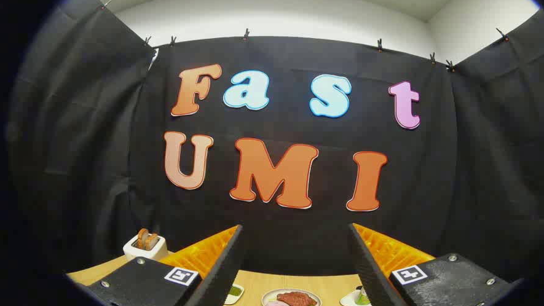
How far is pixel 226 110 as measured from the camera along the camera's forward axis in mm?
961

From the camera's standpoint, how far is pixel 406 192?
2.560ft

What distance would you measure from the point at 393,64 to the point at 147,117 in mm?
1470

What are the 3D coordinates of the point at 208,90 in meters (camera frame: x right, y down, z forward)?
(-0.348, -0.375, 0.998)

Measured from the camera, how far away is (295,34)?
3.366 feet

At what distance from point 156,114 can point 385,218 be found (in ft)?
4.484

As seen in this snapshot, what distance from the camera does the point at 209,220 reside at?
897 millimetres

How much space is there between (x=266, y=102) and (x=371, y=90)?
0.529 metres

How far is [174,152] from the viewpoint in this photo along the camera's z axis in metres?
0.973

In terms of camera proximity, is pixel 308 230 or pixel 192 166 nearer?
pixel 308 230

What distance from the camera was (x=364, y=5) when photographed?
49.03 inches

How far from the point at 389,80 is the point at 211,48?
1.062 m

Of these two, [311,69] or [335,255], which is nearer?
[335,255]

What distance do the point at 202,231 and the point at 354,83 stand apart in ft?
3.722

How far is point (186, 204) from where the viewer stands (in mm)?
928

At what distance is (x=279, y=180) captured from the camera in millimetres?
866

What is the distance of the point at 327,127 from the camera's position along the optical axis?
2.862 feet

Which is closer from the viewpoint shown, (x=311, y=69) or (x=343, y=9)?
(x=311, y=69)

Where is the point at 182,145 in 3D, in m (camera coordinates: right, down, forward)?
(-0.463, -0.040, 0.971)

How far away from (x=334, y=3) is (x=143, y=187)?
7.099ft

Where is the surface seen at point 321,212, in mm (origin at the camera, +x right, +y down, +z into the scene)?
(208, 303, 827)
